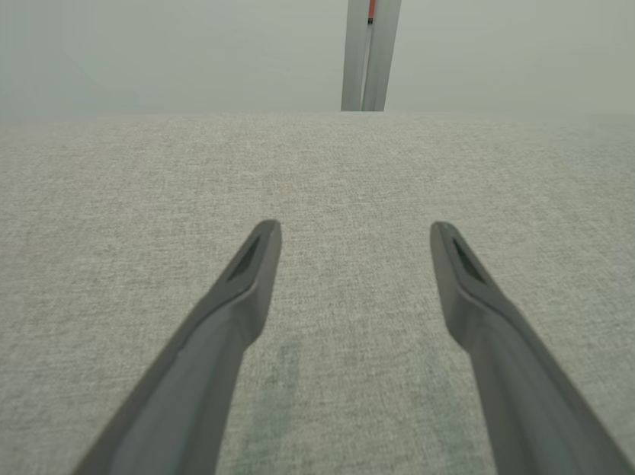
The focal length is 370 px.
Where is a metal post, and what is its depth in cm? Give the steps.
Position in the image: (381, 28)
Edge pixels: (346, 28), (395, 32)
Size in the image = sqrt((395 - 346)^2 + (32 - 28)^2) = 49 px
Physical size ≈ 7.6 cm
Distance from the camera = focal length * physical size / size in the image = 370 * 7.6 / 49 = 57.4 cm
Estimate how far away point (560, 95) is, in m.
0.682
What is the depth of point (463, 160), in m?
0.246
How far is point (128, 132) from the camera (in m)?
0.256
